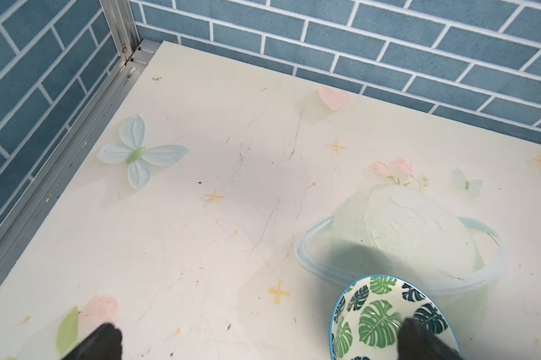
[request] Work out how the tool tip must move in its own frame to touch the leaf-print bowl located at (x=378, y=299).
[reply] Right by 0.123 m, then down by 0.165 m, then forward by 0.137 m.
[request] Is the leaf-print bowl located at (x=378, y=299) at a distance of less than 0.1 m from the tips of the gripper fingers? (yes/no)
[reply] No.
